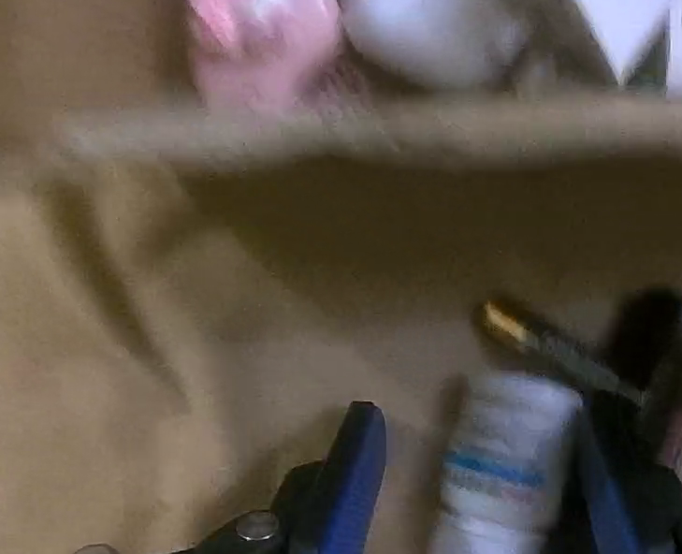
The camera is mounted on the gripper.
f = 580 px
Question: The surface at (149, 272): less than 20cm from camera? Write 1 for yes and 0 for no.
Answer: 1

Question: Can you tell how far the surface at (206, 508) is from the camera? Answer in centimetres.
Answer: 12.4

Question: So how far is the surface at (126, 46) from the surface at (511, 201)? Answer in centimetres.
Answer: 10.3

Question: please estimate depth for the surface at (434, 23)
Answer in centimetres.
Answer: 11.6

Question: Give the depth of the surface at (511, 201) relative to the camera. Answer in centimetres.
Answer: 13.1

